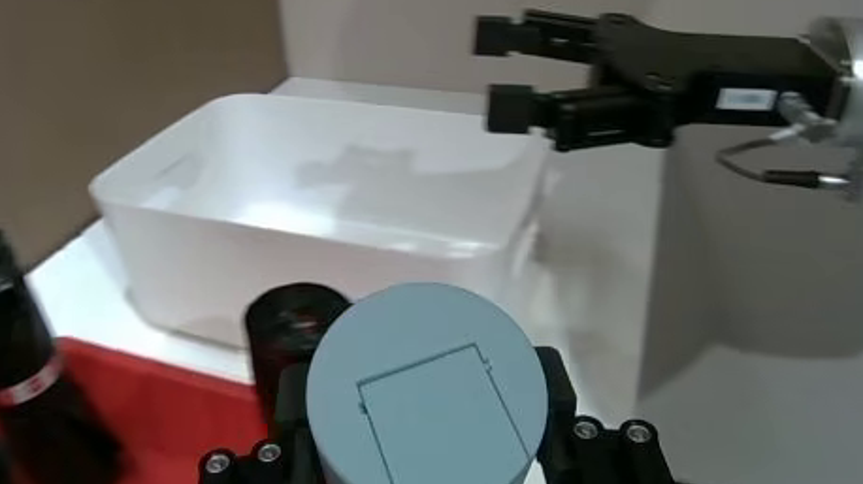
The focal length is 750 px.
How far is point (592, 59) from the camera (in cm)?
33.6
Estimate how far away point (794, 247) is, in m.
0.919
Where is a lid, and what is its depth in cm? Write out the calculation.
Location: (428, 407)
Opposite edges: (306, 411), (547, 411)
Size in the image = 547 - 306 = 241 px
True size ≈ 5.1 cm
Distance from the camera = focal length × true size / size in the image = 750 × 5.1 / 241 = 15.9 cm
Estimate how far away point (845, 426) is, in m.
1.002
